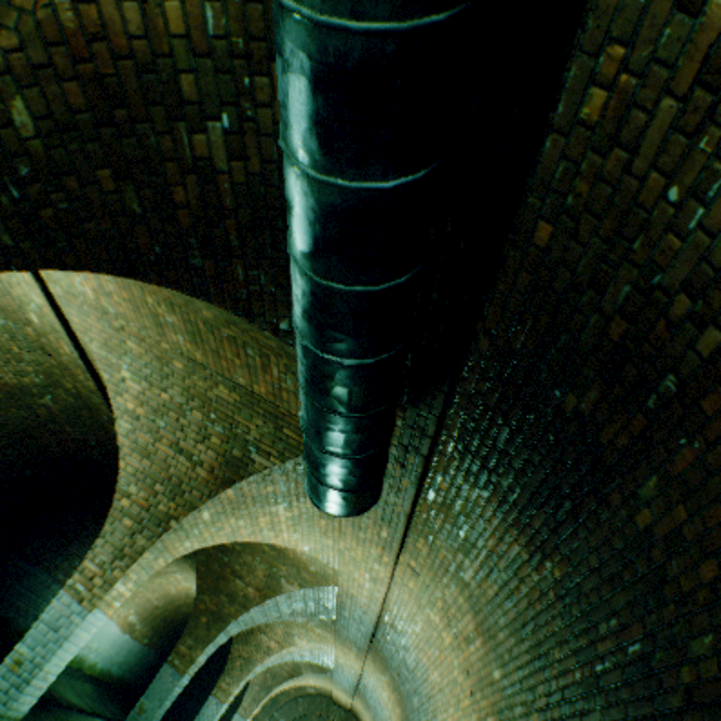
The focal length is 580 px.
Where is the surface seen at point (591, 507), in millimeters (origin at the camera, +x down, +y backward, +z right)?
(887, -3373, 1346)

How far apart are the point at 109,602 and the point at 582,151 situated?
6695 millimetres

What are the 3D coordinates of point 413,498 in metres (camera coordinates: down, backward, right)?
(1.37, -5.51, 0.50)

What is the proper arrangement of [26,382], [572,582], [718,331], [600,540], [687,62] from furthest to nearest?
1. [26,382]
2. [572,582]
3. [600,540]
4. [718,331]
5. [687,62]

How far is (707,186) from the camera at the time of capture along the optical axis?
2239mm

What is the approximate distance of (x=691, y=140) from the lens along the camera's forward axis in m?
2.24

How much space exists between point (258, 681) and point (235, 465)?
1571cm

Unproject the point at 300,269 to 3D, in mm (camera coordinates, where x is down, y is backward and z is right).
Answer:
(-371, -2595, -269)

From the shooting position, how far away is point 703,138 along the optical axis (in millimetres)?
2199

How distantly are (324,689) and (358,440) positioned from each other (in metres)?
21.6

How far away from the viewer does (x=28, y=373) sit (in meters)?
9.24

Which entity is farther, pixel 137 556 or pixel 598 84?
pixel 137 556

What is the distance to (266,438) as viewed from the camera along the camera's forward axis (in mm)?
6270

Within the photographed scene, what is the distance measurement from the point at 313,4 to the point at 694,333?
186cm

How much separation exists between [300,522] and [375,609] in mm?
2546

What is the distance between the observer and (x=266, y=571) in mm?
10438

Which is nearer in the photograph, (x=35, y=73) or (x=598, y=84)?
(x=598, y=84)

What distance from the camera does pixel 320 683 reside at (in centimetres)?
1979

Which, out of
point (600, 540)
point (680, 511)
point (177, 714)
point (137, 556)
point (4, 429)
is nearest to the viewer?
point (680, 511)

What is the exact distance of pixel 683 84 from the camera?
2193mm

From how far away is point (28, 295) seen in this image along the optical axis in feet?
23.7

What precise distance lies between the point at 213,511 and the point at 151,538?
79cm

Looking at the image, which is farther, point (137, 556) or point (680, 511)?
point (137, 556)
